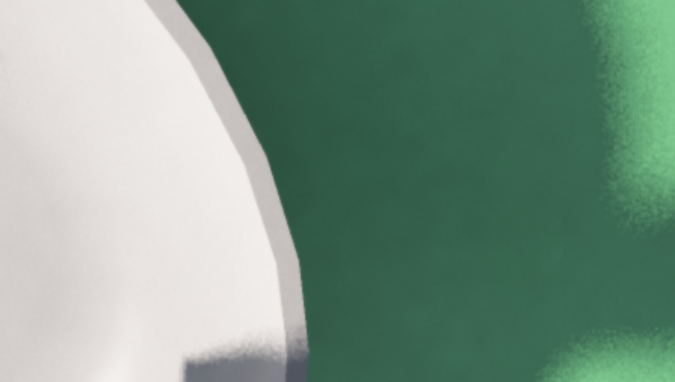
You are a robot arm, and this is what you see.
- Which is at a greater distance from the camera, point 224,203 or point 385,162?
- Point 385,162
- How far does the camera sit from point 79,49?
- 4.3 in
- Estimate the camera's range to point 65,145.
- 4.9 in
